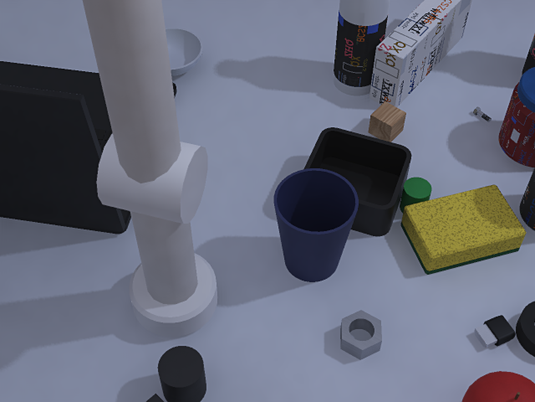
In the actual world, the sponge at <461, 229> is how far from the cylinder at <182, 374> (inches)? Digits only.
=> 13.0
In the actual world, the box at <416, 48> is how far from the tray at <365, 173> (inches)? Digits only.
=> 6.5
In the actual world, point <292, 340> is how far from point <309, 260> (inches)? Digits only.
=> 3.2
In the actual world, point <248, 100> is how far from point <358, 247> (inches)? Digits only.
=> 10.2
